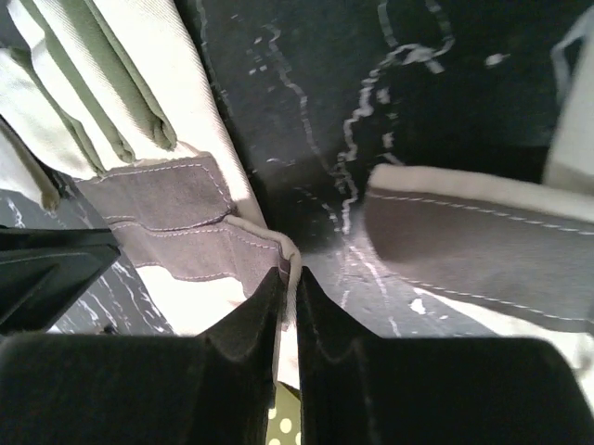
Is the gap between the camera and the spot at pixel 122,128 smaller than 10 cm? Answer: No
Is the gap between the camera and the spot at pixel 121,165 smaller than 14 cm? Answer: No
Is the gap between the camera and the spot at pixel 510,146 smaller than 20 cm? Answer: Yes
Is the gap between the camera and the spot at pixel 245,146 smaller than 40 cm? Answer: Yes
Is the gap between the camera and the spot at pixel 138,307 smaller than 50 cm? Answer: Yes
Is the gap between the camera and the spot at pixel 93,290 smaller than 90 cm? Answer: Yes
